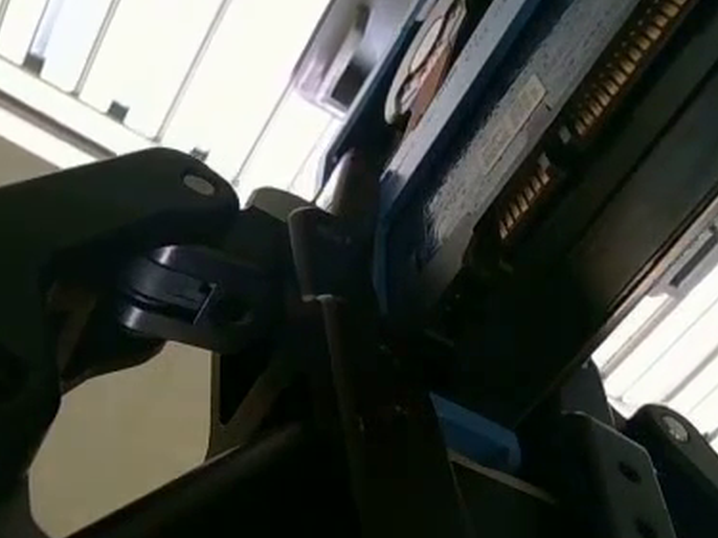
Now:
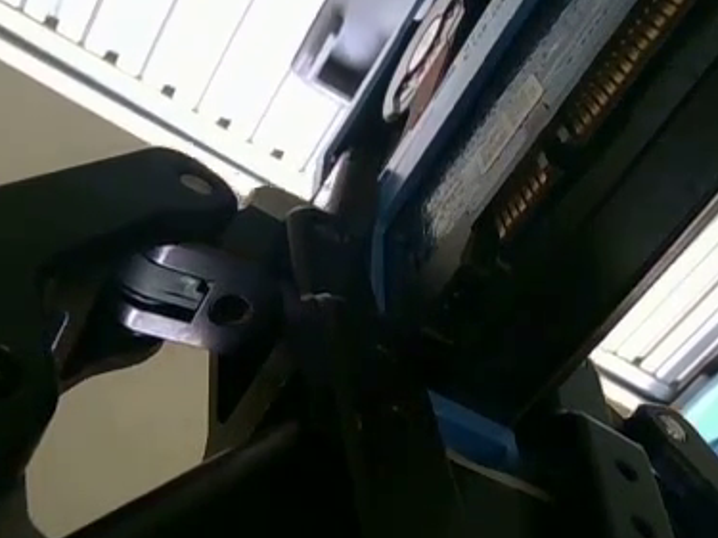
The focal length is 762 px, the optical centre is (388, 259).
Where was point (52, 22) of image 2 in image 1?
out of view
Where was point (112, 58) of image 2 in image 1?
[34, 65]
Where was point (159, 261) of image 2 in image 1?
moved
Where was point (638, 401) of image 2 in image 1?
out of view
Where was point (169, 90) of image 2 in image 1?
[118, 111]
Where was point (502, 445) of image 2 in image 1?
on the gripper
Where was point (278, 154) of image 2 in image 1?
hidden
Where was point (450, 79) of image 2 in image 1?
moved
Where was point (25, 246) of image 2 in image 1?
on the gripper
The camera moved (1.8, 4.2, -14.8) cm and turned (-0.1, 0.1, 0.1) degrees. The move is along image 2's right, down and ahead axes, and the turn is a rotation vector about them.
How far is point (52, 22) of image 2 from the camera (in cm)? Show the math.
Match in image 1: out of view, so can't triangulate
Depth by eye ≈ 47.6 cm
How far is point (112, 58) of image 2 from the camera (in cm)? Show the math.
Match in image 1: (34, 65)
Lens distortion: small
Corrected for the turn = (34, 65) rotated by (0.1, -0.1, -0.1) degrees = (32, 64)
Shift in x = 32 - 112 = -80 px
Pixels from centre = 32 - 388 = -356 px
Depth = (focal length × move right - pixels from centre × move ahead) / shift = (762 × 1.8 - (-356) × (-14.8)) / (-80) = (1371.6 - 5268.8) / (-80) = -3897.2 / (-80) = 48.7 cm
